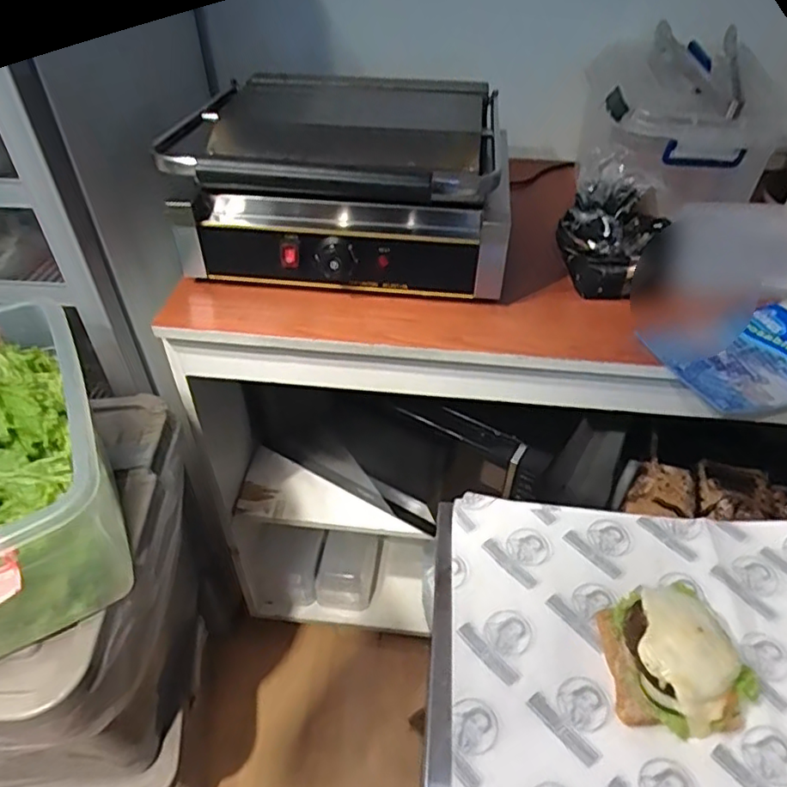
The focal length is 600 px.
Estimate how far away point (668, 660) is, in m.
0.491
